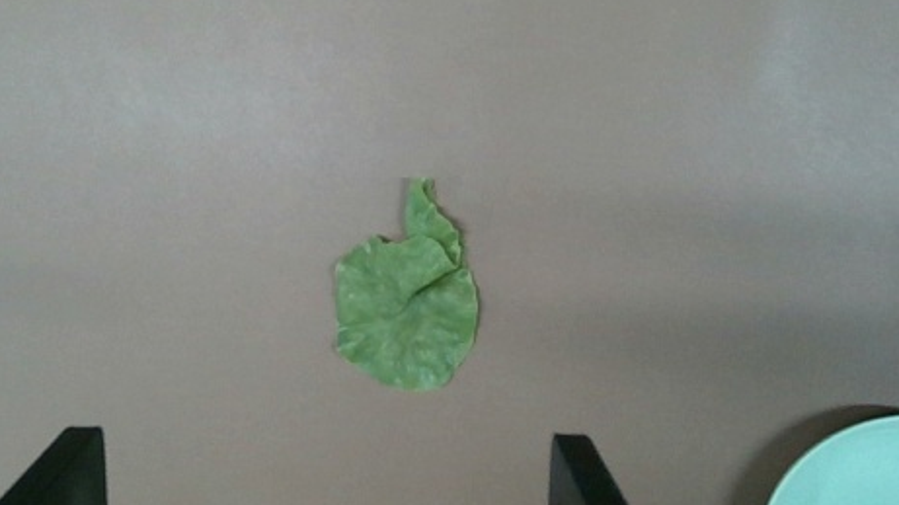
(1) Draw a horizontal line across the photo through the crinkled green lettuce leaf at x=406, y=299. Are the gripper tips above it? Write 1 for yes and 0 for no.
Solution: 0.
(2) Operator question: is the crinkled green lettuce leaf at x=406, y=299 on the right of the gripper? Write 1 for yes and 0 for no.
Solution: 1
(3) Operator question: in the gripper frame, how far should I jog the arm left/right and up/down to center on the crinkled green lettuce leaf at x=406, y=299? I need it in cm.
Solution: Shift 3.1 cm right and 5.0 cm down.
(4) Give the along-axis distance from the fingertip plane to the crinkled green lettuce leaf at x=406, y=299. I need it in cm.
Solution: 36.8 cm in the pointing direction.
